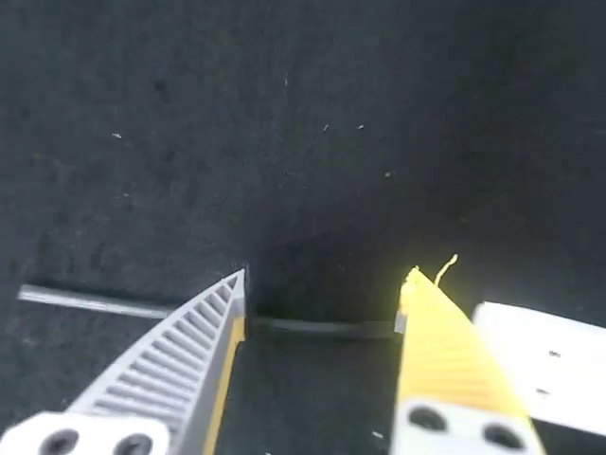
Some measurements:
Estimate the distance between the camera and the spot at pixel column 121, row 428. Close to 0.069 m.
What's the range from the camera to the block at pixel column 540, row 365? Roughly 0.131 m.
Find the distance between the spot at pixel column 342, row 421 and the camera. The camera is 0.143 m from the spot at pixel column 342, row 421.
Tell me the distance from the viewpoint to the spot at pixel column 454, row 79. Its depth is about 0.141 m.
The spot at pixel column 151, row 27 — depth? The camera is 0.131 m from the spot at pixel column 151, row 27.
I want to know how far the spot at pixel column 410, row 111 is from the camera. Roughly 0.140 m from the viewpoint.
